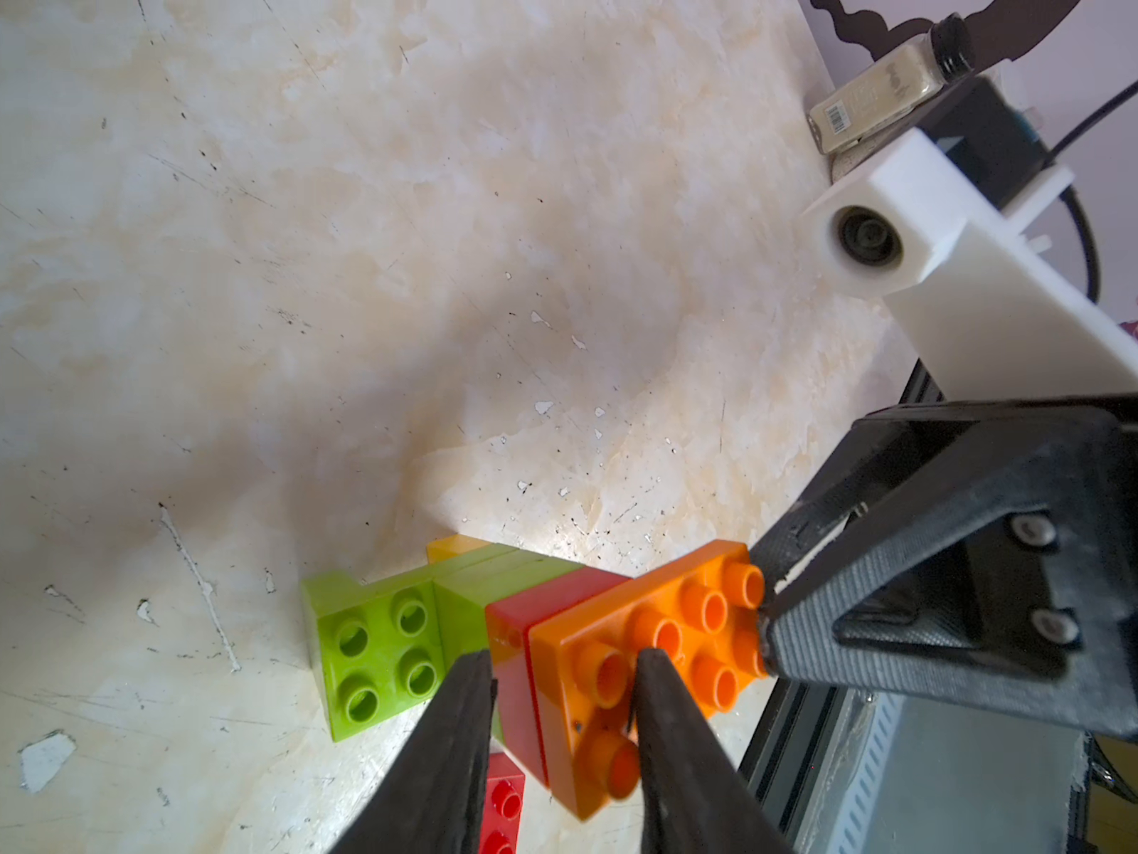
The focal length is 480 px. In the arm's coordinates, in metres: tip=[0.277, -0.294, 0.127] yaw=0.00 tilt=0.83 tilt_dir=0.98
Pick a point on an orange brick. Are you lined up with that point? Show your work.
Orange brick: pixel (683, 609)
Where the gripper would land if lowered straight down: (554, 678)
Gap right in the picture ≈ 0.031 m
Gap up in the picture ≈ 0.010 m
Picture right, in the arm's axes = (cos(yaw), sin(yaw)) = (cos(0.00), sin(0.00)) = (1.000, 0.000)
Picture up, in the arm's axes = (-sin(yaw), cos(yaw)) = (0.000, 1.000)
Move = gap right * picture right + gap up * picture up = 0.031 * (1.000, 0.000) + 0.010 * (0.000, 1.000) = (0.031, 0.010) m
Goal = tip + move = (0.277, -0.294) + (0.031, 0.010) = (0.308, -0.284) m
Length of the move = sqrt(0.031^2 + 0.010^2) = 0.033 m
Lined up (within 0.02 m)? 0.033 >= 0.02, so no
